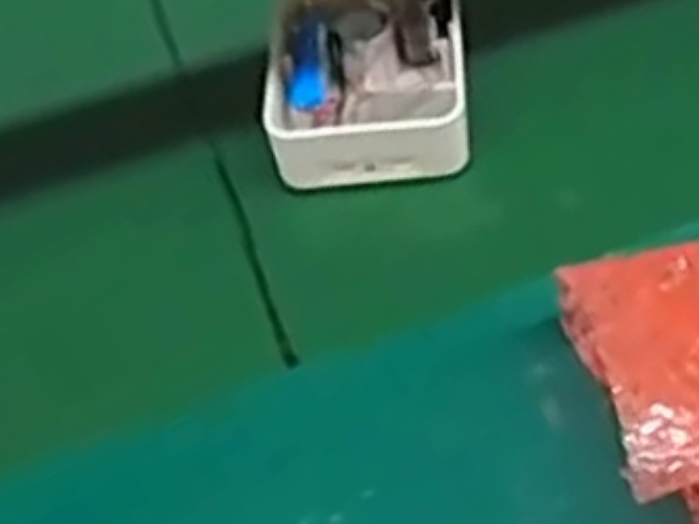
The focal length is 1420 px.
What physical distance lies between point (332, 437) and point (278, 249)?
12.1 centimetres

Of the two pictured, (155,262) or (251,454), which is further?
(155,262)

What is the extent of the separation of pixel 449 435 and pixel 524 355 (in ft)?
0.17

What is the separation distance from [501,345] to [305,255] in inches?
4.75

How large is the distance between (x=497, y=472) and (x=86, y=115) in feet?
1.13

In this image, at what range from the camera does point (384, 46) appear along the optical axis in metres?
0.75

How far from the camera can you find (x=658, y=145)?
2.286ft

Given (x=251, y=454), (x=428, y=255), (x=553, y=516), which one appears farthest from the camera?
(x=428, y=255)

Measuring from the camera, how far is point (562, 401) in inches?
24.08

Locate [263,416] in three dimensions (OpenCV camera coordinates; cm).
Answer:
(-3.7, 6.8, 65.1)

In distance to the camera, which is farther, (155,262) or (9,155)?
(9,155)

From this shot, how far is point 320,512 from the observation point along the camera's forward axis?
0.61 metres

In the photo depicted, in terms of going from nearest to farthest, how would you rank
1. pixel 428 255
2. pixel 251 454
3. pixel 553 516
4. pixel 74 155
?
pixel 553 516, pixel 251 454, pixel 428 255, pixel 74 155

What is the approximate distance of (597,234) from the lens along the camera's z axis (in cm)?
68.4

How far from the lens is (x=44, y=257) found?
0.74m

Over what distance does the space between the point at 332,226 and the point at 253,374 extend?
0.10 meters

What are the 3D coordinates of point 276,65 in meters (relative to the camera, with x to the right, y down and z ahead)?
(-0.038, -0.103, 0.756)

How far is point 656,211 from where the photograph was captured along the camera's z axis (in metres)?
0.68

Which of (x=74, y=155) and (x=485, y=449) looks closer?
(x=485, y=449)

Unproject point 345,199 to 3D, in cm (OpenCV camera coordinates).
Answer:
(-0.2, -3.2, 73.7)

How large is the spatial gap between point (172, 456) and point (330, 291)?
0.11 meters

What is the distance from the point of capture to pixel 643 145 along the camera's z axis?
70.3 centimetres

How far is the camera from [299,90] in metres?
0.74
